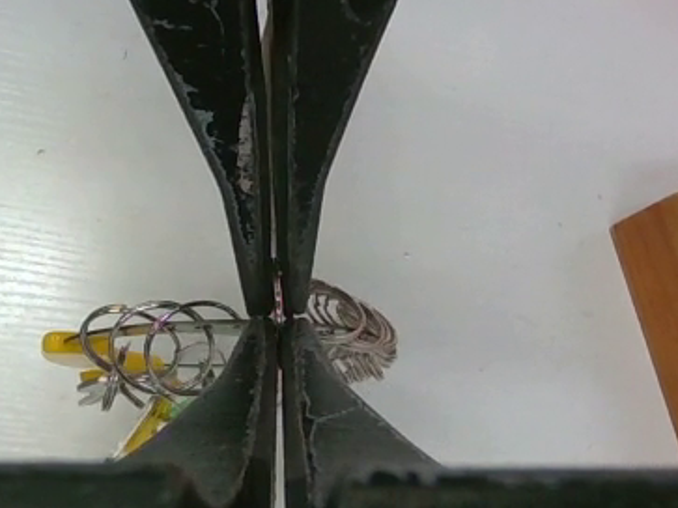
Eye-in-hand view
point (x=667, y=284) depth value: 33 cm
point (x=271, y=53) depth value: 11 cm
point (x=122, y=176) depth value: 29 cm
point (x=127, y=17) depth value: 31 cm
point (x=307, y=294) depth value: 15 cm
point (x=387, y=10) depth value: 11 cm
